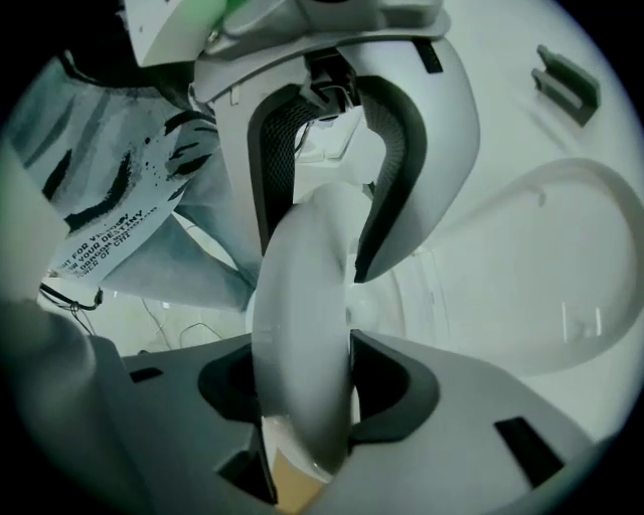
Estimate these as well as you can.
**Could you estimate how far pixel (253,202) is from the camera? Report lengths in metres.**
Around 0.093 metres.

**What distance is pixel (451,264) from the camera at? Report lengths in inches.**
The camera is 13.1 inches from pixel (451,264).

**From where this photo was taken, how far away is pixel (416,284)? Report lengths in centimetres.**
39.4 centimetres from the camera.

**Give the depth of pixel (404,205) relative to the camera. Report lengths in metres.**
0.071 metres or so.

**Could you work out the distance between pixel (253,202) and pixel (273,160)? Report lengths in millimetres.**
30 millimetres or so.

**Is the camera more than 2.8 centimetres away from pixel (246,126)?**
yes

